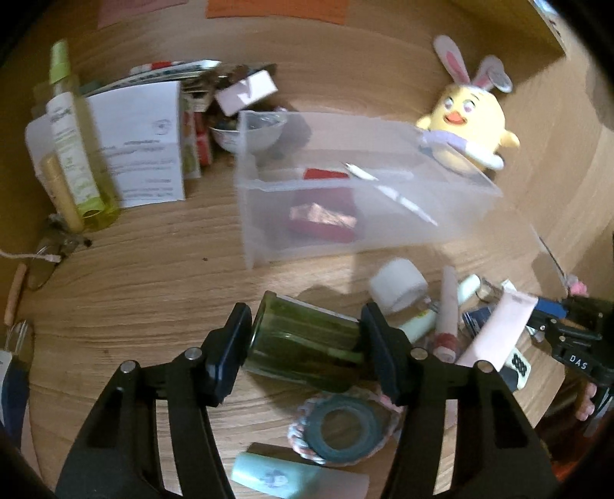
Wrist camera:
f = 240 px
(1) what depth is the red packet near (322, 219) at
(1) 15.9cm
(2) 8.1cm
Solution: 1
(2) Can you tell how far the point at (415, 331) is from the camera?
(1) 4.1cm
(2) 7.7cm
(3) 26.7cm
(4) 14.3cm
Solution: 4
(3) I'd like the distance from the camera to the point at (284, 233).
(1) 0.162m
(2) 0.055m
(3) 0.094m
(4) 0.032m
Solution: 1
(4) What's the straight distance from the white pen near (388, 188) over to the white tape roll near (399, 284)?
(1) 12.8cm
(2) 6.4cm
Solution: 2
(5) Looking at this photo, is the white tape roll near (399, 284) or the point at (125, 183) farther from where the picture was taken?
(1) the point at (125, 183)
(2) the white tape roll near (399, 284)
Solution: 1
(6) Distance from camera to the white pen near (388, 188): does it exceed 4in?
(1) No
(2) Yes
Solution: 2
